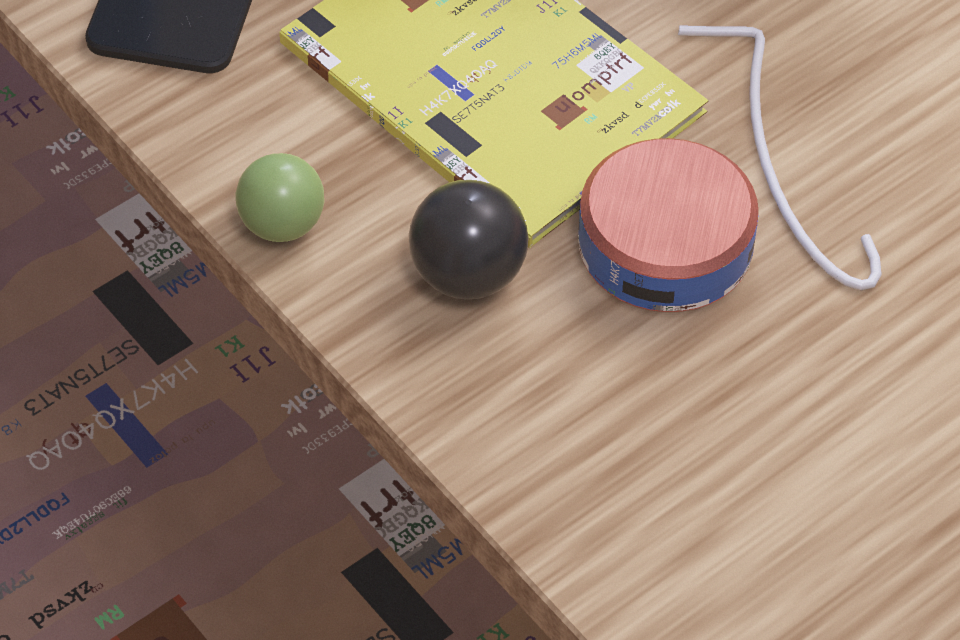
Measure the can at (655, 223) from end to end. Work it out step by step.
Physical size ≈ 8.4 cm
Edges: (579, 215), (755, 234)
Apparent size = sqrt((755 - 579)^2 + (234 - 215)^2) = 177 px
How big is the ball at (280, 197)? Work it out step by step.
Physical size ≈ 4.2 cm
Edges: (280, 153), (280, 241)
Apparent size = 241 - 153 = 88 px
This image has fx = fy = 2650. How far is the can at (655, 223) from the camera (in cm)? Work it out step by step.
Distance from the camera = focal length * physical size / apparent size = 2650 * 8.4 / 177 = 125.8 cm
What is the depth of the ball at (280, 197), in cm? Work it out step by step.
Distance from the camera = focal length * physical size / apparent size = 2650 * 4.2 / 88 = 126.5 cm
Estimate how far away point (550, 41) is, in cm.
135.2
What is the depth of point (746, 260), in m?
1.26
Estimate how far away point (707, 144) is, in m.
1.32
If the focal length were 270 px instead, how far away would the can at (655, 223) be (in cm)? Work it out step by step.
Distance from the camera = focal length * physical size / apparent size = 270 * 8.4 / 177 = 12.8 cm
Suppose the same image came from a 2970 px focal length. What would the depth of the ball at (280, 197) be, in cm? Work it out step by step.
Distance from the camera = focal length * physical size / apparent size = 2970 * 4.2 / 88 = 141.8 cm
